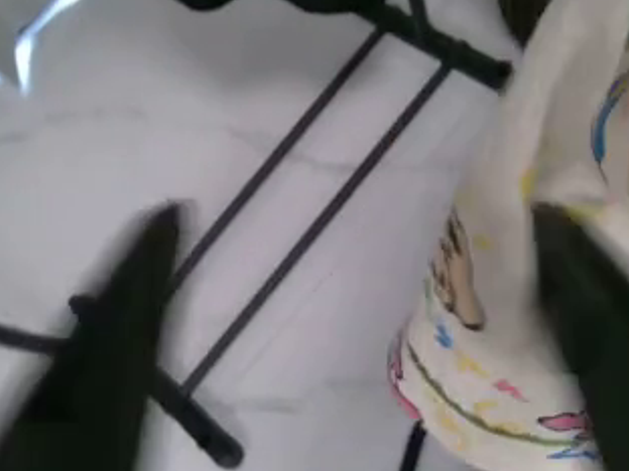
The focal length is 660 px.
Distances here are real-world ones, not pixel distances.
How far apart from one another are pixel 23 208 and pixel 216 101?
0.44m

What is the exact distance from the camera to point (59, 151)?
1.29 m

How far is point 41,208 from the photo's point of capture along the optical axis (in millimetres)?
1252

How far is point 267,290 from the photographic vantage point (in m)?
1.06

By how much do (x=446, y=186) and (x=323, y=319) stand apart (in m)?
0.28

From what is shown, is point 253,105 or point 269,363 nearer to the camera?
point 269,363

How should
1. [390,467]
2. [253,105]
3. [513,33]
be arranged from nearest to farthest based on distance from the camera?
[390,467] < [513,33] < [253,105]

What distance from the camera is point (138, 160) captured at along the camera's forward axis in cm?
122.5

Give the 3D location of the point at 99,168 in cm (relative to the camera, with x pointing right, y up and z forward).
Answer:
(-40.9, 12.9, 124.4)

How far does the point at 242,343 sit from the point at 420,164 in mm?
404

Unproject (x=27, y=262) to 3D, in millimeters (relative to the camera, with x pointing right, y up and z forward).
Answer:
(-540, -52, 1219)

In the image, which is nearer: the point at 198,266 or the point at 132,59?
the point at 198,266

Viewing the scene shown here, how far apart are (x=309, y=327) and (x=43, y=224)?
57.8 cm

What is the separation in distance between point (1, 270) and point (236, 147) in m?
0.51

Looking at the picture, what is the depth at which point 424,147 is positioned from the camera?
3.505ft

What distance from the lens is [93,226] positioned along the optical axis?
120.3 cm

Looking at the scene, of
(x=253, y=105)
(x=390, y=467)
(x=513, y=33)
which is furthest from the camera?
(x=253, y=105)

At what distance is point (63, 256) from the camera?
3.936ft

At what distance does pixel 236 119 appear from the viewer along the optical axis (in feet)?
3.90

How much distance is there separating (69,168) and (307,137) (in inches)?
19.10

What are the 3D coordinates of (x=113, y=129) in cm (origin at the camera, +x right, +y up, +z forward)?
(-38.9, 20.5, 126.5)

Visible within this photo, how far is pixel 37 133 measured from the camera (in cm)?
131.8

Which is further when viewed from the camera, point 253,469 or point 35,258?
point 35,258
